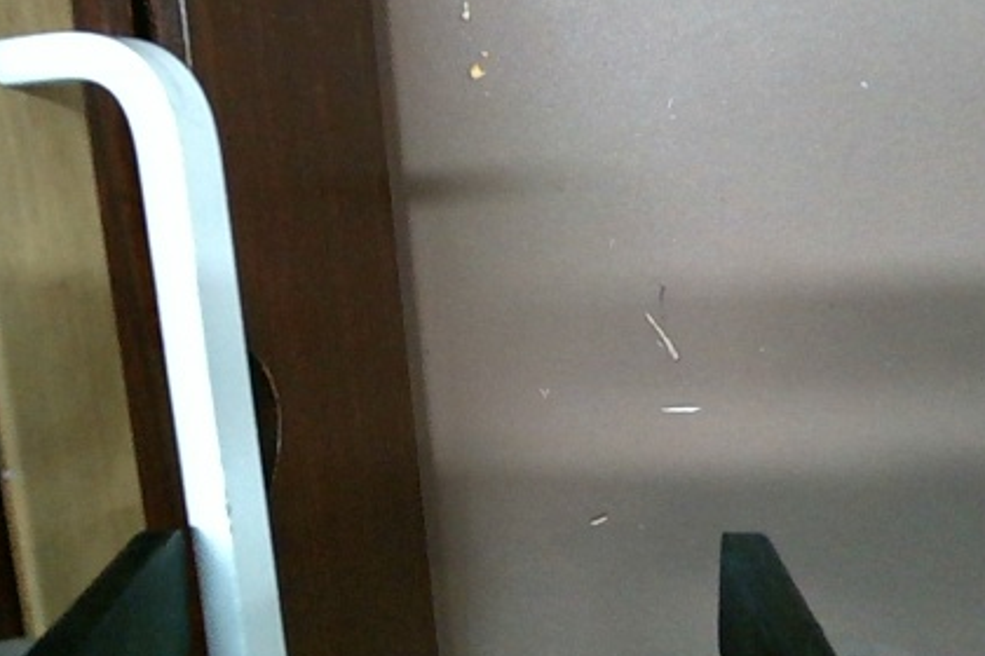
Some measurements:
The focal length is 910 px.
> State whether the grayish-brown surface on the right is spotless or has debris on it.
Littered with small debris
> Depth to the white handle at (202, 369), please.
13.9 centimetres
> How far should the fingers shift up or down, in the wrist frame, to be in line with the white handle at (202, 369)?
4.0 centimetres up
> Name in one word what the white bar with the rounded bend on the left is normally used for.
Pulling
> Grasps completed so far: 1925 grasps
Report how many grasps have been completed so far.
So far, 1925 grasps have been completed.
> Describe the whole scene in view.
A white bar with a rounded bend runs down the left side in front of dark brown and lighter tan wood. To the right is a plain grayish-brown surface scattered with small pale slivers and crumbs. Two dark gripper fingers poke in at the bottom edge.
